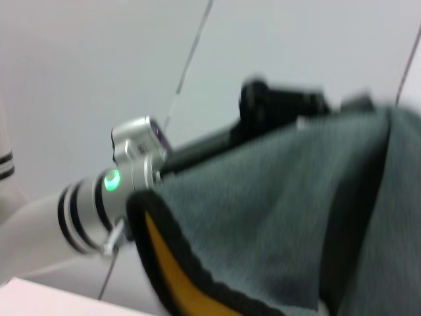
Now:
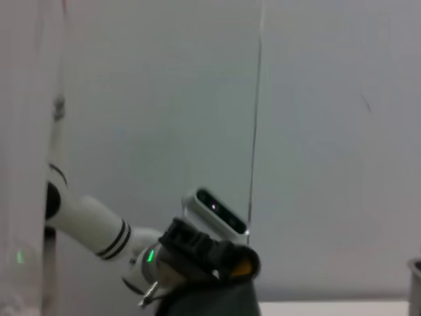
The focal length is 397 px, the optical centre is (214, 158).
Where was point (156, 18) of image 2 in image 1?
out of view
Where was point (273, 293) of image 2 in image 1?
[132, 299]
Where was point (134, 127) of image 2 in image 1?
[26, 22]
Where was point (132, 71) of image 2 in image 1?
out of view
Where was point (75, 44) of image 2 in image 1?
out of view
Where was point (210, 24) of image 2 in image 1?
out of view
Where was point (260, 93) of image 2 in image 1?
[199, 47]
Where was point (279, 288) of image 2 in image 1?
[142, 294]
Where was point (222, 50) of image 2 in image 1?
out of view
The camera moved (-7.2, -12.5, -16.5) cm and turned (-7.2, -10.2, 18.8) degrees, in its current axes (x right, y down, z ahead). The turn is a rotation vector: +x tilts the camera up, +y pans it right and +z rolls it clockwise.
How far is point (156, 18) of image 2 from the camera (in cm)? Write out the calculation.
Same point in image 1: out of view, so can't triangulate
Depth ≈ 73.1 cm
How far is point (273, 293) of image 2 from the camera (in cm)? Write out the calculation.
Same point in image 1: (132, 299)
Lens distortion: small
Corrected for the turn = (132, 299) rotated by (7.2, 10.2, -18.8) degrees = (244, 251)
Parallax in y = 251 - 293 = -42 px
Pixels from centre = 251 - 158 = 93 px
Depth = (focal length × move down - pixels from centre × move ahead) / parallax = (397 × (-12.5) - 93 × (-16.5)) / (-42) = (-4962.5 - (-1534.5)) / (-42) = -3428 / (-42) = 81.6 cm
